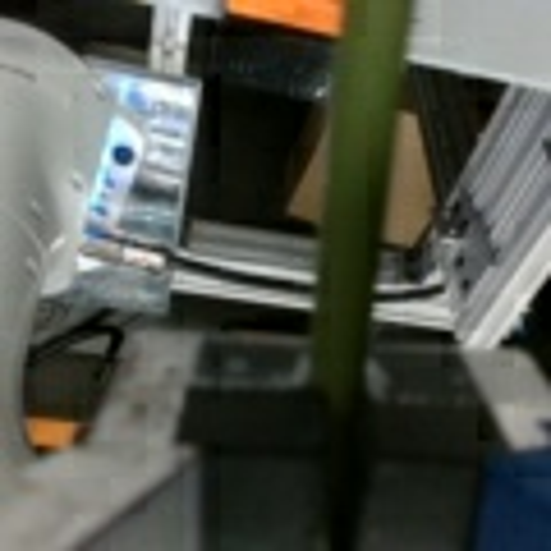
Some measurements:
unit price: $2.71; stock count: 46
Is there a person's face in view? No, there isn't.
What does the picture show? A blurry close-up of a green bar held between dark gripper jaws, with a white curved object, a shiny printed packet, metal rails and a black cable behind it.
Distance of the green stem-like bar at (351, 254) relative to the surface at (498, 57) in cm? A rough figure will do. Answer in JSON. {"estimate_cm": 32}
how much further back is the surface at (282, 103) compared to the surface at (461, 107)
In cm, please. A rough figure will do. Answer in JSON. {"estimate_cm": 66}
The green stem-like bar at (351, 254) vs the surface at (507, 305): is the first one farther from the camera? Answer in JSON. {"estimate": false}
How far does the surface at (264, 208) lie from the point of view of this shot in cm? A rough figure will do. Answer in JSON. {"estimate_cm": 169}
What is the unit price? $2.71
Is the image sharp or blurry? Blurry and low-resolution.
